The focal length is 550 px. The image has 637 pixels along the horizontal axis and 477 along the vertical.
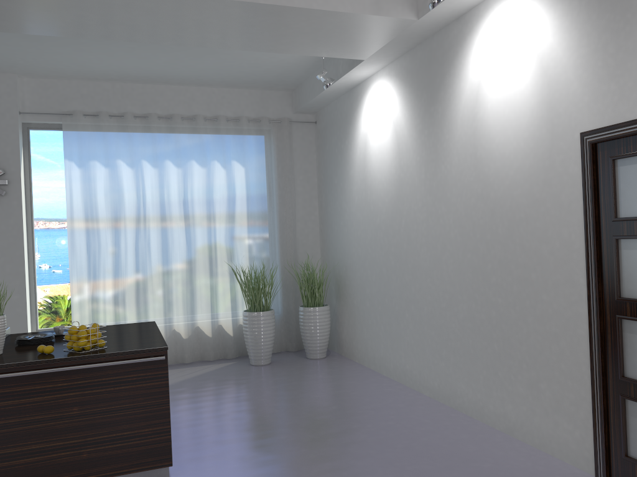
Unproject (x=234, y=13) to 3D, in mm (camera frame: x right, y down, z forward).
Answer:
(-622, -1676, 4100)

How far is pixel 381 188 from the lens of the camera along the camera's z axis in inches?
227

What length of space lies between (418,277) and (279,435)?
6.26 feet

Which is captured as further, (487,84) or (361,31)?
(361,31)

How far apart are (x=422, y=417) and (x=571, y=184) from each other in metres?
2.23

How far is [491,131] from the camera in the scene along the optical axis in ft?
13.4

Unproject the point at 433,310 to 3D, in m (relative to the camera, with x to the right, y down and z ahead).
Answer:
(1.03, 0.64, 4.91)

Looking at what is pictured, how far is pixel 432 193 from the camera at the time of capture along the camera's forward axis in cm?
486

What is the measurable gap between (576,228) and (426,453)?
179cm

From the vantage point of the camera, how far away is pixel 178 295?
22.5ft

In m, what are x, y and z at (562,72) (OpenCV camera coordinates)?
(1.50, -1.03, 3.41)

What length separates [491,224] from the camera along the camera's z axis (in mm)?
4114

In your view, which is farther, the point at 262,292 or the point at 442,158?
the point at 262,292

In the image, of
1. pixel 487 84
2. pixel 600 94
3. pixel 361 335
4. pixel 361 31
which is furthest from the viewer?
pixel 361 335

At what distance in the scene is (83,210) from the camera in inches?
255

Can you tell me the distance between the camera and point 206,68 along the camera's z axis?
6.32 meters

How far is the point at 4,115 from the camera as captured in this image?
6160mm

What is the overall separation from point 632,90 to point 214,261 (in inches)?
204

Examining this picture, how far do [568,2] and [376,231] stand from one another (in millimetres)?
3051

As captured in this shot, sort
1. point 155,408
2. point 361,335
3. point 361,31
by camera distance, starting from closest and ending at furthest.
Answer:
point 155,408
point 361,31
point 361,335

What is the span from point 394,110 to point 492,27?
60.7 inches

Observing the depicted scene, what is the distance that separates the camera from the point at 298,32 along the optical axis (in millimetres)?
4542

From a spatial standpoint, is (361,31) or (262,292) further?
(262,292)
